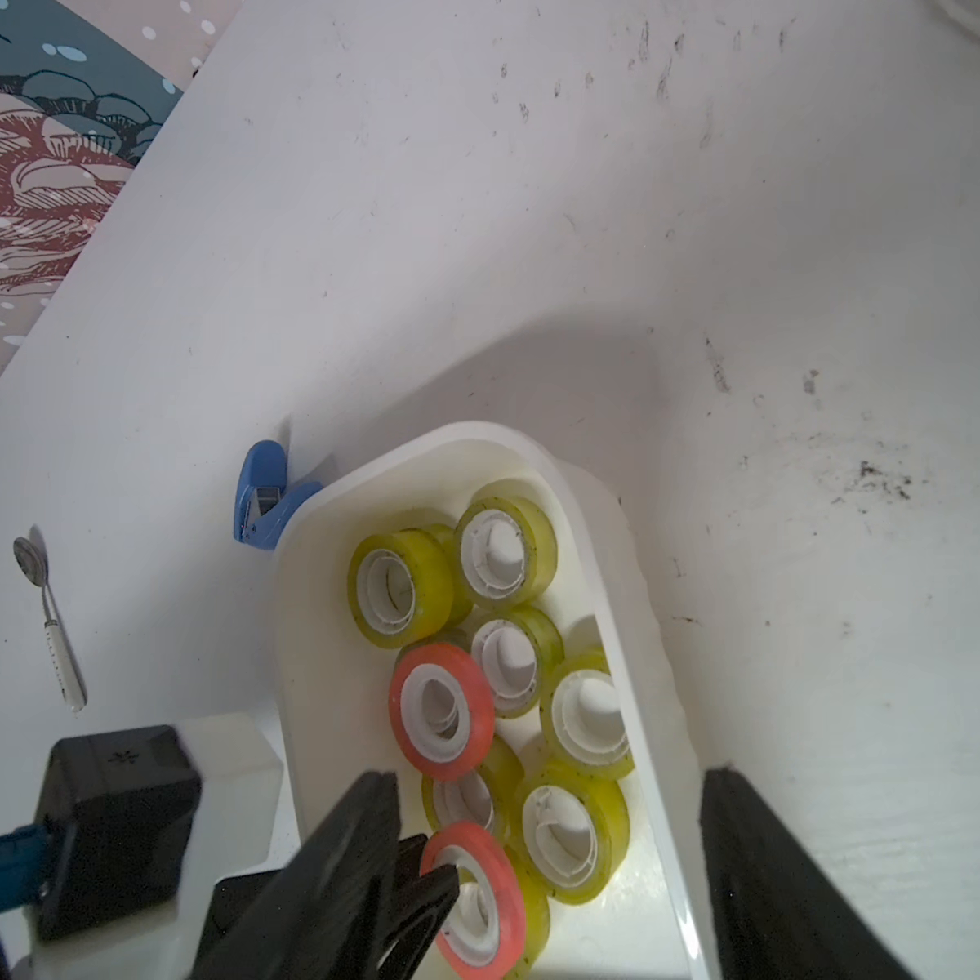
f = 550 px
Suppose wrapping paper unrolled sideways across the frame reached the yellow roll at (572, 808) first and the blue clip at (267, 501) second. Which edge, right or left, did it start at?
Right.
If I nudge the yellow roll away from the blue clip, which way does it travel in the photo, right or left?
Right.
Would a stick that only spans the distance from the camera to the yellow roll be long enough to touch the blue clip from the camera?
No.
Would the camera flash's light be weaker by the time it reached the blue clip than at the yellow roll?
Yes.
